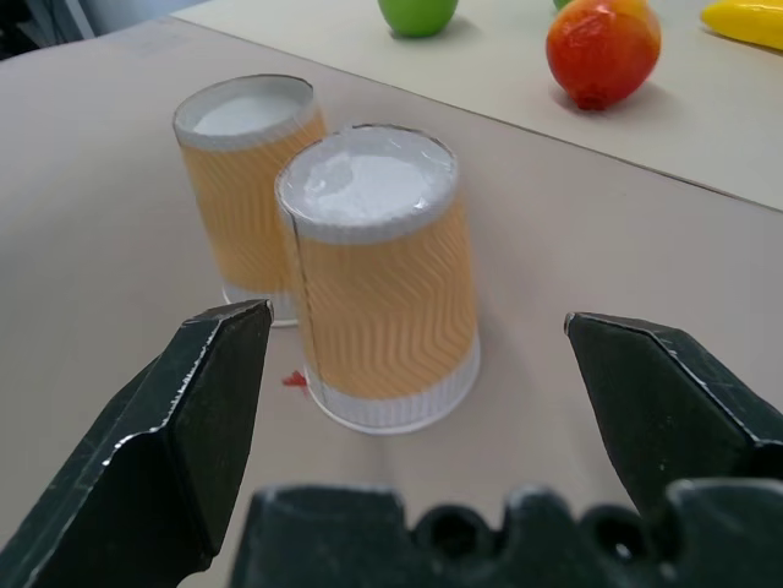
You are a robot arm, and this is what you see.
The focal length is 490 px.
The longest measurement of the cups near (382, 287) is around 110 mm.
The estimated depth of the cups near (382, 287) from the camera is 142 mm.
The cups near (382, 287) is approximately 59 mm in width.
